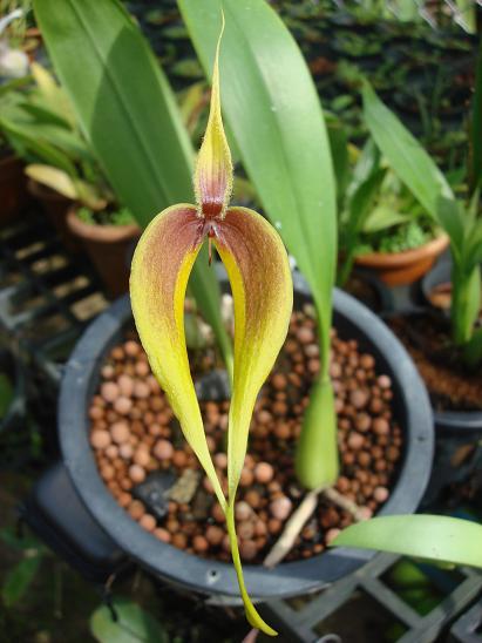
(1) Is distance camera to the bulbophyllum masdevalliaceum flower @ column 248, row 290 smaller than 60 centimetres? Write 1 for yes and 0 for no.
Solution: 1
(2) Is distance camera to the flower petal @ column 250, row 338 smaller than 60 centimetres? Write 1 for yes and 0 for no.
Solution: 1
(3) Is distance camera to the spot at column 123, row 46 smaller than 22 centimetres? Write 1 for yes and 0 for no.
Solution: 0
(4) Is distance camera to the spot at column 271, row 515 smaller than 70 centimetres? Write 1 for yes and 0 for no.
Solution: 1
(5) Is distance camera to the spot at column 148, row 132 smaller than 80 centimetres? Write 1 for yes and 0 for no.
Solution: 1
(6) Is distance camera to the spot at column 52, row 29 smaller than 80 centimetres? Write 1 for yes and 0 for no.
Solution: 1
